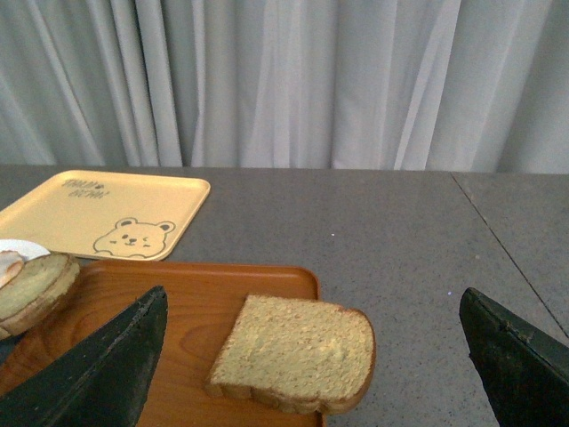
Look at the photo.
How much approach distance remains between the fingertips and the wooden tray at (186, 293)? ~244 millimeters
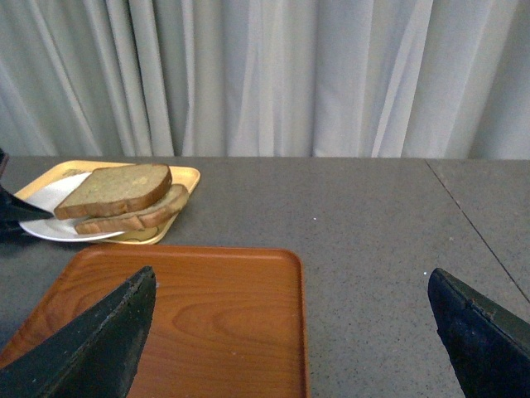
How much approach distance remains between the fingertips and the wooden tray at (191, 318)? ~174 millimeters
